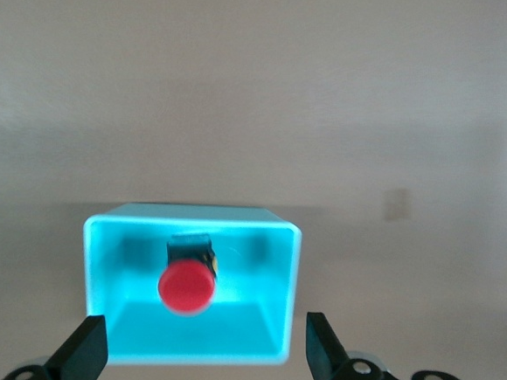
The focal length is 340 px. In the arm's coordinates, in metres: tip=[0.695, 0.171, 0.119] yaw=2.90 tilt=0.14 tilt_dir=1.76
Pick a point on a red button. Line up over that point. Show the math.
Red button: at (187, 282)
Where the gripper would land: (208, 229)
Gap right in the image ≈ -0.015 m
Gap up in the image ≈ -0.012 m
Image right, in the arm's axes = (cos(yaw), sin(yaw)) = (cos(2.90), sin(2.90)) = (-0.971, 0.239)
Image up, in the arm's axes = (-sin(yaw), cos(yaw)) = (-0.239, -0.971)
Move = gap right × image right + gap up × image up = -0.015 × (-0.971, 0.239) + (-0.012) × (-0.239, -0.971) = (0.017, 0.008) m
New position = tip + move = (0.695, 0.171) + (0.017, 0.008) = (0.712, 0.179) m
Length of the move = √(0.017² + 0.008²) = 0.019 m
Already lined up (within 0.02 m)? 0.019 < 0.02, so yes
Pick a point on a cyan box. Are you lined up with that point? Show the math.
Cyan box: at (246, 325)
Where the gripper would land: (208, 229)
Gap right in the image ≈ 0.030 m
Gap up in the image ≈ -0.081 m
Image right, in the arm's axes = (cos(yaw), sin(yaw)) = (cos(2.90), sin(2.90)) = (-0.971, 0.239)
Image up, in the arm's axes = (-sin(yaw), cos(yaw)) = (-0.239, -0.971)
Move = gap right × image right + gap up × image up = 0.030 × (-0.971, 0.239) + (-0.081) × (-0.239, -0.971) = (-0.010, 0.086) m
New position = tip + move = (0.695, 0.171) + (-0.010, 0.086) = (0.685, 0.257) m
Length of the move = √((-0.010)² + 0.086²) = 0.087 m
Lined up (within 0.02 m)? 0.087 ≥ 0.02, so no
